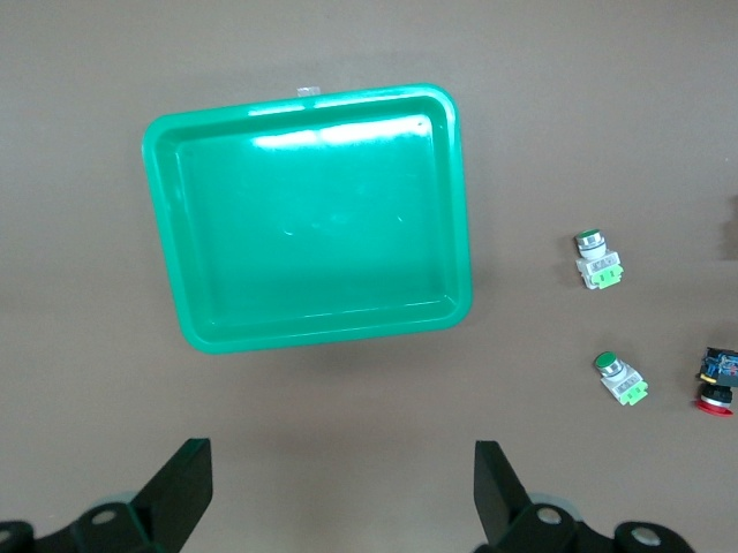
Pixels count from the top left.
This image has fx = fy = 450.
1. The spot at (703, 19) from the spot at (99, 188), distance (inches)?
About 26.7 inches.
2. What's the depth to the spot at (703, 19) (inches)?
About 18.4 inches.
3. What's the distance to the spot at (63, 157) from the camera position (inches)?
About 19.4 inches.
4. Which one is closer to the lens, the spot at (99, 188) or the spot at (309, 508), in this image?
The spot at (99, 188).
